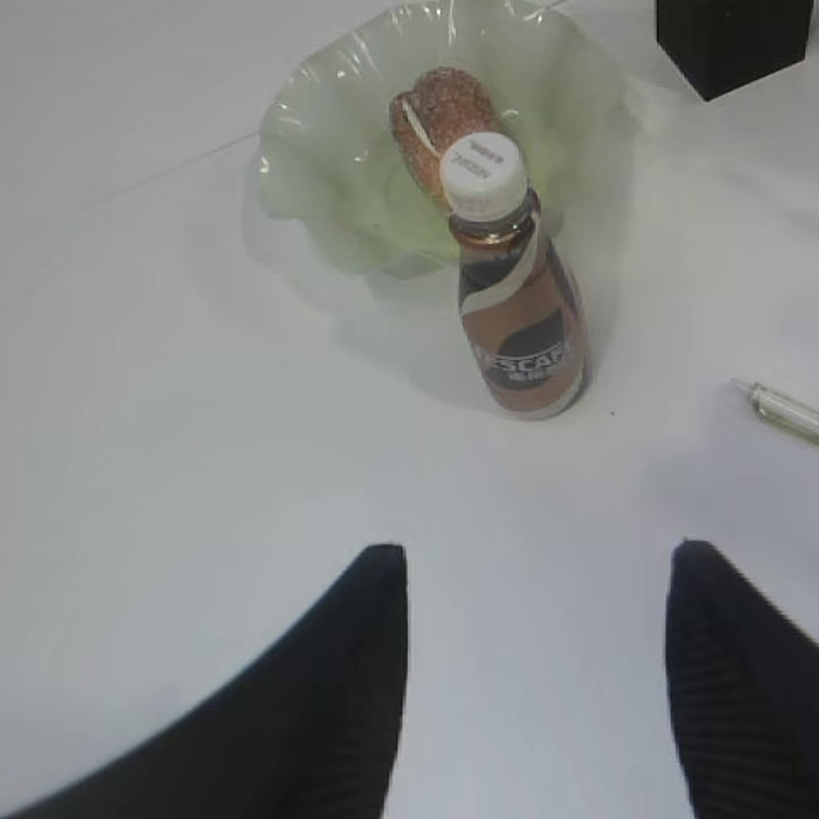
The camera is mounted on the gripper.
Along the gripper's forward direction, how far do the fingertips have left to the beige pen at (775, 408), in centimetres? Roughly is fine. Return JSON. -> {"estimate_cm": 28}
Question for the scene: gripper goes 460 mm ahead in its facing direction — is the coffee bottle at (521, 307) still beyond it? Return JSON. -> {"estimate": false}
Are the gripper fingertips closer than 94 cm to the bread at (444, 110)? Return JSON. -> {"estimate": true}
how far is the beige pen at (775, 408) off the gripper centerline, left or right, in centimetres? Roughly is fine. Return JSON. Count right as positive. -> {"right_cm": 12}
